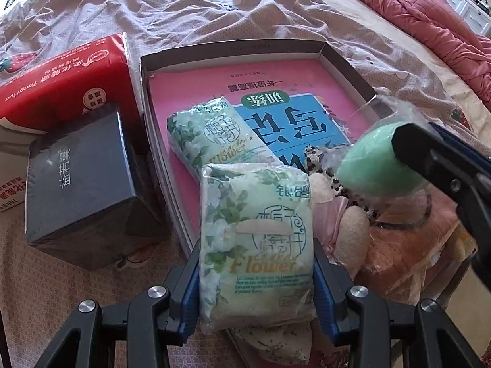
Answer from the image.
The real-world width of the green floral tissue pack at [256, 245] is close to 47 mm.
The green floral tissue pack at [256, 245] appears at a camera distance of 95 mm.
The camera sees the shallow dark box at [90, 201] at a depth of 97 mm.
